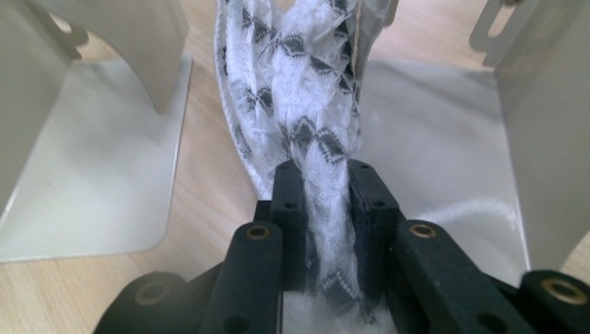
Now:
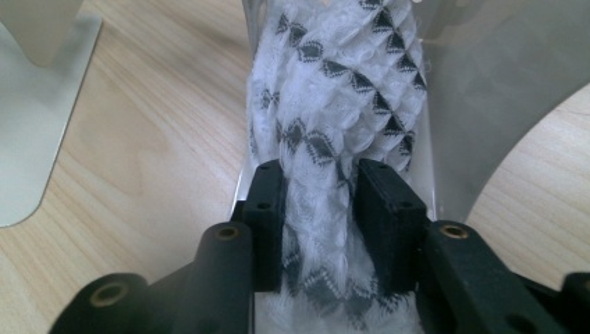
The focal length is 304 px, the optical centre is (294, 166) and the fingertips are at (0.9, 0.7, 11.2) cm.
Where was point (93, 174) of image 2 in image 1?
[206, 205]
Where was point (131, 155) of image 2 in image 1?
[235, 186]
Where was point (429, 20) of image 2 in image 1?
[505, 50]
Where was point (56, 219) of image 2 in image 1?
[181, 246]
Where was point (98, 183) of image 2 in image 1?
[210, 213]
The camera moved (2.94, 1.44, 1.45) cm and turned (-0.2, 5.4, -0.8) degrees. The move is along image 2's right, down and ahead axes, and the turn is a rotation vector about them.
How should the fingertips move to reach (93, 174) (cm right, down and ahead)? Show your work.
Match in image 1: (206, 205)
Lens distortion: small
Corrected for the turn = (206, 205) rotated by (0.2, -5.4, 0.8) degrees = (173, 204)
Shift in x = 173 - 93 = 80 px
Pixels from centre = 173 - 294 = -121 px
Depth = (focal length × move right - pixels from centre × move ahead) / shift = (304 × 2.94 - (-121) × 1.45) / 80 = (893.76 - (-175.45)) / 80 = 1069.21 / 80 = 13.4 cm
Right of the camera = (x - centre x) × depth / focal length = (93 - 294) × 13.4 / 304 = -8.9 cm
Down from the camera = (y - centre y) × depth / focal length = (174 - 166) × 13.4 / 304 = 0.4 cm
Offset = (right, down, depth) - fingertips = (-8.9, 0.4, 13.4) - (0.9, 0.7, 11.2) = (-9.8, -0.3, 2.2) cm
Is that point where the fingertips would close? no
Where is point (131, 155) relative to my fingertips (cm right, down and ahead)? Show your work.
Match in image 1: (235, 186)
Lens distortion: small
Corrected for the turn = (235, 186) rotated by (0.2, -5.4, 0.8) degrees = (204, 184)
Shift in x = 204 - 131 = 73 px
Pixels from centre = 204 - 294 = -90 px
Depth = (focal length × move right - pixels from centre × move ahead) / shift = (304 × 2.94 - (-90) × 1.45) / 73 = (893.76 - (-130.5)) / 73 = 1024.26 / 73 = 14.0 cm
Right of the camera = (x - centre x) × depth / focal length = (131 - 294) × 14.0 / 304 = -7.5 cm
Down from the camera = (y - centre y) × depth / focal length = (155 - 166) × 14.0 / 304 = -0.5 cm
Offset = (right, down, depth) - fingertips = (-7.5, -0.5, 14.0) - (0.9, 0.7, 11.2) = (-8.4, -1.2, 2.8) cm
Is that point where the fingertips would close? no
